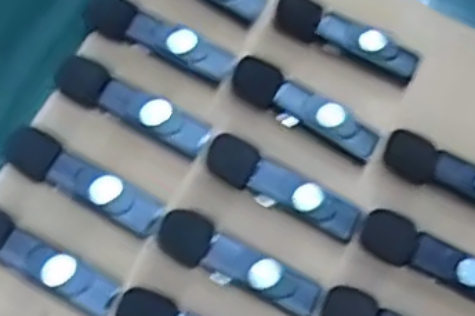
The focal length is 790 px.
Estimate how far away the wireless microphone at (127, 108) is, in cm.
31.8
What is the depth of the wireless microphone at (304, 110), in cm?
32.6
